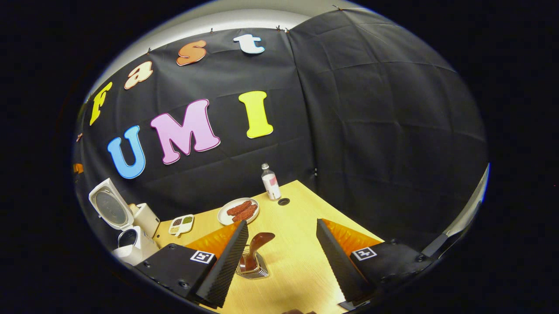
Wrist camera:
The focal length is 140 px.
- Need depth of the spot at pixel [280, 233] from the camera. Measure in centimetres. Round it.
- 41 centimetres
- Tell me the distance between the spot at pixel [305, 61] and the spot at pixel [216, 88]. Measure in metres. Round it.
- 0.61 metres
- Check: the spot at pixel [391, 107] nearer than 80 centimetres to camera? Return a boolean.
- true
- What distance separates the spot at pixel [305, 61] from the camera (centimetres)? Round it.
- 71 centimetres
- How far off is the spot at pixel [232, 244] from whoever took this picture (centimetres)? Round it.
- 9 centimetres
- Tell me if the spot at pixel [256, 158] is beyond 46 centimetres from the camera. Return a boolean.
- true
